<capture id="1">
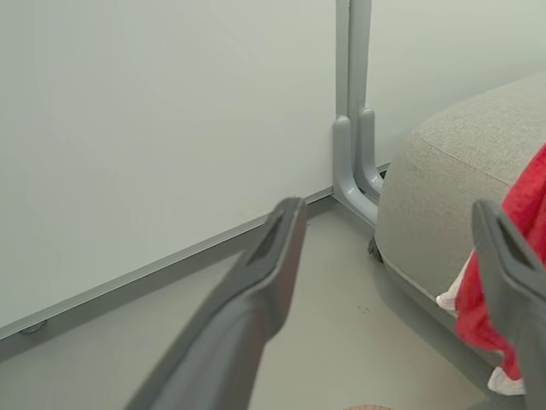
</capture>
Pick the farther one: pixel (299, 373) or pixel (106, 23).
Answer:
pixel (299, 373)
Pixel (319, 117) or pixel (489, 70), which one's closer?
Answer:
The closer one is pixel (319, 117).
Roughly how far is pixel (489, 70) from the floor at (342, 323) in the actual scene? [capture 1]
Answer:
I'd say 30.0 inches.
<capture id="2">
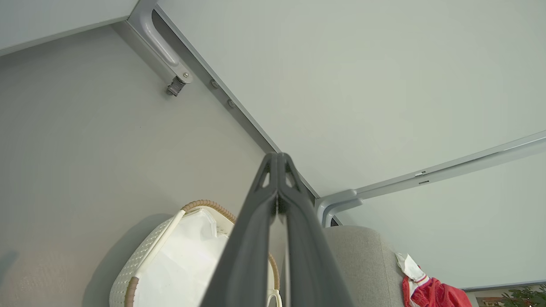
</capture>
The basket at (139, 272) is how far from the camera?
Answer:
Depth: 11.4 inches.
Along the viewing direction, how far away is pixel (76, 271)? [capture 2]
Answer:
Its depth is about 13.7 inches.
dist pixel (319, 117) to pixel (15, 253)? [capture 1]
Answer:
Just about 19.8 inches.
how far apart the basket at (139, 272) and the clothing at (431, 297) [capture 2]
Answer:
Approximately 25.4 inches.
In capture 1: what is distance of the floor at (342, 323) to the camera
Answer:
Looks like 27.6 inches.
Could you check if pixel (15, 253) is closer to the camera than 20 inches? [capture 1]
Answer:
No
